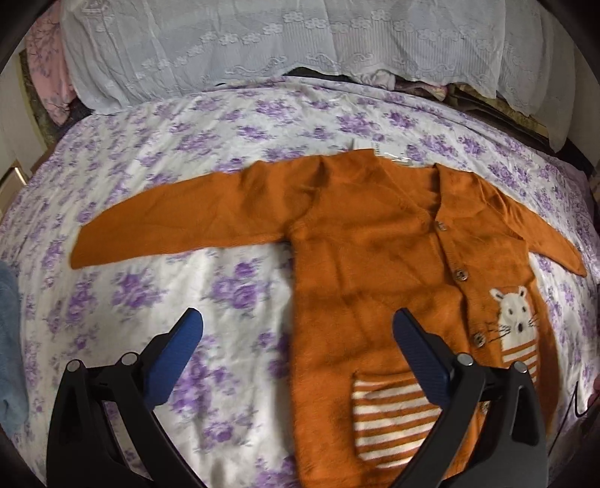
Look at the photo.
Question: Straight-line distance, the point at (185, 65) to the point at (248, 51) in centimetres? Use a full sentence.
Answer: The vector from the point at (185, 65) to the point at (248, 51) has a length of 20.0 centimetres.

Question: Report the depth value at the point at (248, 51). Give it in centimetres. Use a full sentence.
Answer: The range from the camera to the point at (248, 51) is 44.3 centimetres.

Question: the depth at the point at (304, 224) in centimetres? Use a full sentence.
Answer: The point at (304, 224) is at a depth of 21.4 centimetres.

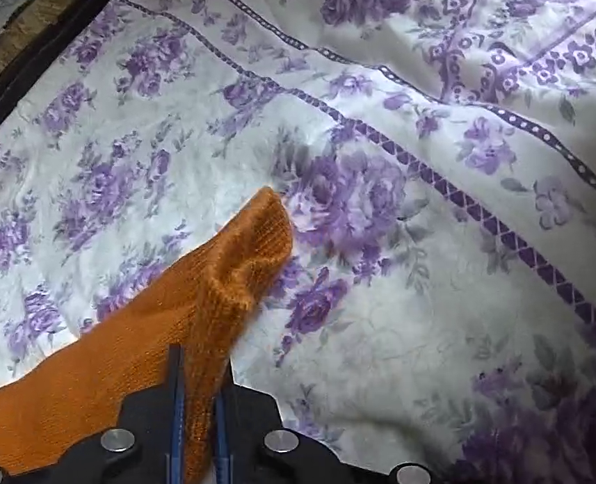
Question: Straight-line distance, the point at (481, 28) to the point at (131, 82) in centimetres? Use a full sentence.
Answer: The vector from the point at (481, 28) to the point at (131, 82) has a length of 21.0 centimetres.

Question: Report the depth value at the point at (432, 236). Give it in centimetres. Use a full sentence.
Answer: The range from the camera to the point at (432, 236) is 11.3 centimetres.

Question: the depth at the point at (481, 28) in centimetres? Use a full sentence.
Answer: The point at (481, 28) is at a depth of 14.0 centimetres.

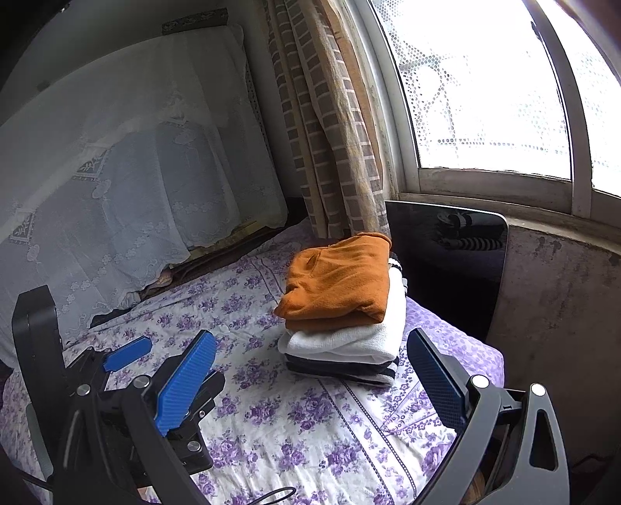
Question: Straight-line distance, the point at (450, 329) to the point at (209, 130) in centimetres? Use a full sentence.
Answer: The vector from the point at (450, 329) to the point at (209, 130) has a length of 98.2 centimetres.

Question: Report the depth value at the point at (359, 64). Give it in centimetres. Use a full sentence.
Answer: The range from the camera to the point at (359, 64) is 49.5 centimetres.

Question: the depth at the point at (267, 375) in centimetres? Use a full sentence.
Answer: The point at (267, 375) is at a depth of 39.7 centimetres.

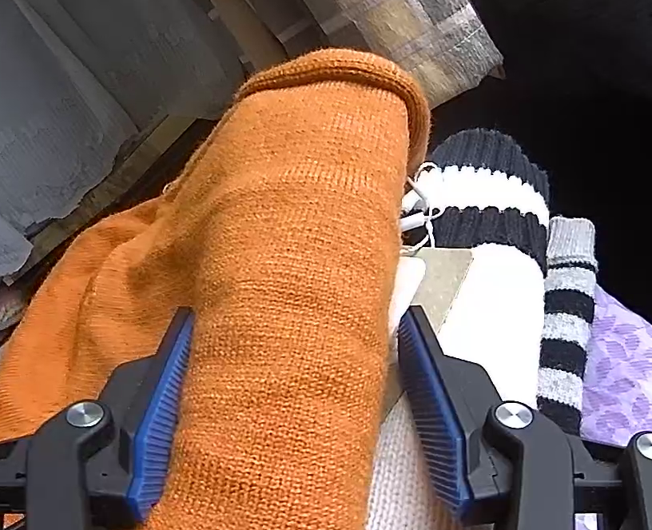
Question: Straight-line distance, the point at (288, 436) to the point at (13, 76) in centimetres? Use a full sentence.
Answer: The vector from the point at (288, 436) to the point at (13, 76) has a length of 75.0 centimetres.

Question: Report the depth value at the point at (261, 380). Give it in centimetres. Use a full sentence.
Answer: The range from the camera to the point at (261, 380) is 8.9 centimetres.

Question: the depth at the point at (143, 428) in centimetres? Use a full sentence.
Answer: The point at (143, 428) is at a depth of 7.6 centimetres.

